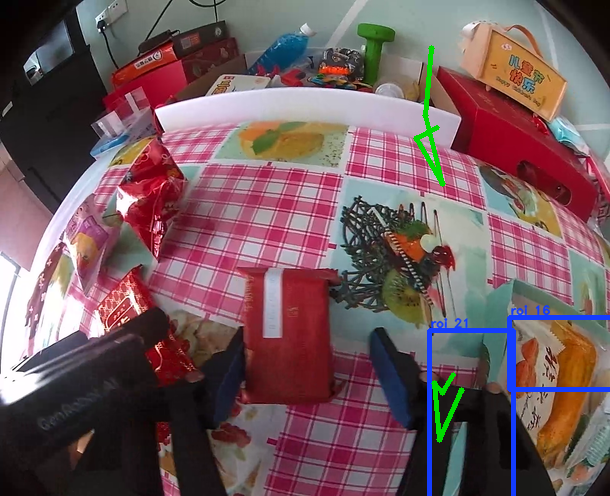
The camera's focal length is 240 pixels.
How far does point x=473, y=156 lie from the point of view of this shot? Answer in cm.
About 23.1 cm.
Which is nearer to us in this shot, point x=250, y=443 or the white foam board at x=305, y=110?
The nearer one is point x=250, y=443.
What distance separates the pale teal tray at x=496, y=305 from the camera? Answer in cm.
Estimated at 11.2 cm.
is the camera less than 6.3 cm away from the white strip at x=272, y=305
no
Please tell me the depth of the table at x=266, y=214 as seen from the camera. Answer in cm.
Maybe 16.3 cm.
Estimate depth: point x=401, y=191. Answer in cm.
Approximately 16.2 cm.
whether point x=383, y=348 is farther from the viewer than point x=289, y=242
no
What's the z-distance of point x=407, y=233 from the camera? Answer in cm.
15.0 cm, roughly.
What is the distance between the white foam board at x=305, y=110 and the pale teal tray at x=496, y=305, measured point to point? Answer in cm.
It's about 25.3 cm.
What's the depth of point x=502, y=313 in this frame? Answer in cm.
Close to 9.9 cm.
